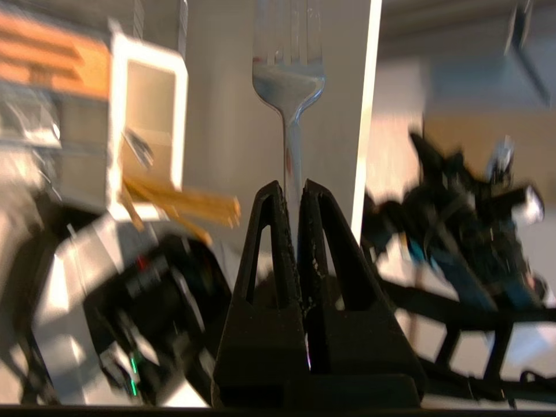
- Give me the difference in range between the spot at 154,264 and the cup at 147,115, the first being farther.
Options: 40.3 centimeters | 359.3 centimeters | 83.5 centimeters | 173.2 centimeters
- 40.3 centimeters
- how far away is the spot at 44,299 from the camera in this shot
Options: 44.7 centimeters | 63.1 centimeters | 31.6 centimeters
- 63.1 centimeters
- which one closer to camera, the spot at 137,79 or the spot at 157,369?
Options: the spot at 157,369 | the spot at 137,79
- the spot at 137,79
